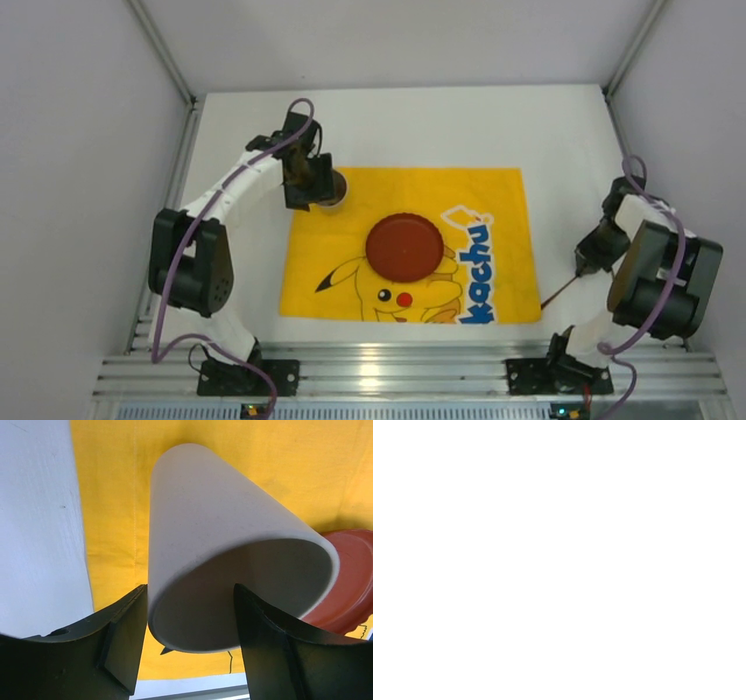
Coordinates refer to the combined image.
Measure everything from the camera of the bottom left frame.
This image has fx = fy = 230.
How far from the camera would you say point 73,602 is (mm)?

Approx. 238 millimeters.

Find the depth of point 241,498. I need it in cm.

Approx. 10.5 centimeters.

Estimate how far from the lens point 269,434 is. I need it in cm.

Approx. 18.7 centimeters.

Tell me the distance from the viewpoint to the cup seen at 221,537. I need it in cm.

Approx. 8.6 centimeters.

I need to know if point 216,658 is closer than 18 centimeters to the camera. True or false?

False.

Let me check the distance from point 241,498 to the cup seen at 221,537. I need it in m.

Approx. 0.030 meters.

